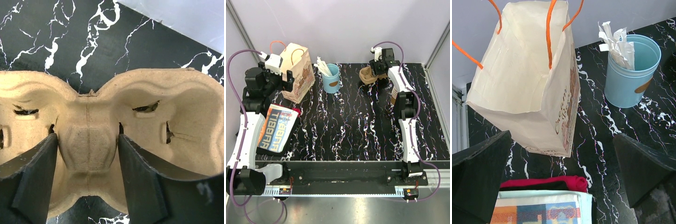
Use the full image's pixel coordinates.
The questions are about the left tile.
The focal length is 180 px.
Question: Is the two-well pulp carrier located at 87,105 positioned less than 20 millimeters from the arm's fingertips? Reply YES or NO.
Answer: NO

